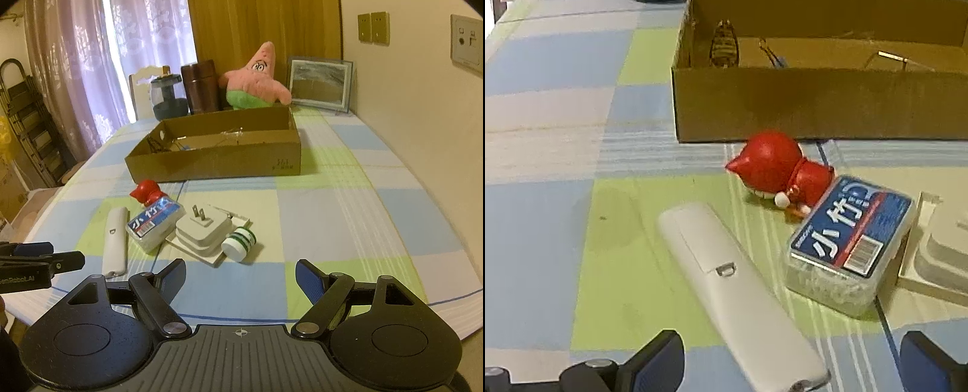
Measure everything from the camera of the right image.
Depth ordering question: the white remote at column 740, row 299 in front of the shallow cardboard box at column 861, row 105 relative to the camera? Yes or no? yes
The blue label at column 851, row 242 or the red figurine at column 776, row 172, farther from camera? the red figurine
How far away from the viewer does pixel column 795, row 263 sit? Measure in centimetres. 26.8 cm
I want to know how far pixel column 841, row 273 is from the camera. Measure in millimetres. 257 mm
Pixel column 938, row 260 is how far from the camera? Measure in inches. 10.7 in
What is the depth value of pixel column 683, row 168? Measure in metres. 0.373 m
